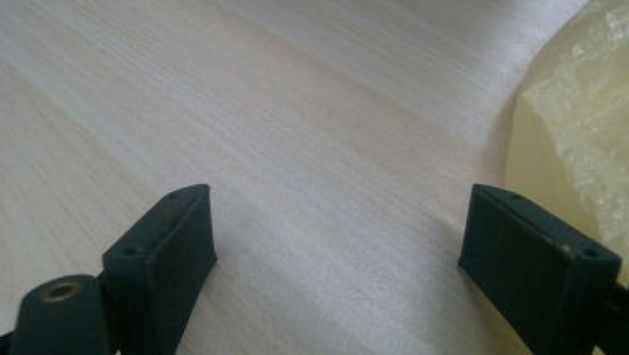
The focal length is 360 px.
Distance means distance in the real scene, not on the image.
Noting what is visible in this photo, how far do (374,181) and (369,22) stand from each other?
3.17 inches

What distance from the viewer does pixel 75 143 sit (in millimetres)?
125

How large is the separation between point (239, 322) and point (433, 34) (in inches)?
5.40

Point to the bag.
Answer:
(593, 121)

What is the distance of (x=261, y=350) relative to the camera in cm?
9.4

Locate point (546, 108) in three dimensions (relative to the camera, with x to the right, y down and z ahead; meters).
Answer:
(0.073, -0.022, 0.116)

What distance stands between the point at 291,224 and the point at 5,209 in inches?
3.62

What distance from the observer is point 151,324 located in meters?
0.06

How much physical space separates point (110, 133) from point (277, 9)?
0.09 meters

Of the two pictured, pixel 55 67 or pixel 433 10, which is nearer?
pixel 55 67

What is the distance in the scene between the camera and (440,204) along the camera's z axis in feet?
0.38

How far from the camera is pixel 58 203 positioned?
0.11 meters

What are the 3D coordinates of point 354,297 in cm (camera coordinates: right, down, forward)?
(1.1, 3.4, 10.1)

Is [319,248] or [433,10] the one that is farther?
[433,10]

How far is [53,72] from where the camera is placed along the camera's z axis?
0.14 meters

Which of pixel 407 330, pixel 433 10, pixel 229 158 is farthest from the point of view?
pixel 433 10

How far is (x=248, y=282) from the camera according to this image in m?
0.10

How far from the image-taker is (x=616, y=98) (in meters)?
0.13
